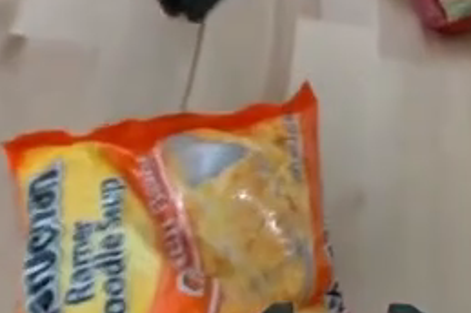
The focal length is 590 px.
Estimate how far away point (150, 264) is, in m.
0.176
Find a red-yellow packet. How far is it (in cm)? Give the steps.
Location: (171, 210)
Edge pixels: (22, 291), (332, 265)
Size in pixels = √((332 − 22)² + (291 − 265)²) = 311 px
Physical size ≈ 9.7 cm
Distance = focal length × physical size ÷ size in pixels = 590 × 9.7 ÷ 311 = 18.4 cm
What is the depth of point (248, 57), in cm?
28.6
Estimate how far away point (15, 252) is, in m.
0.219
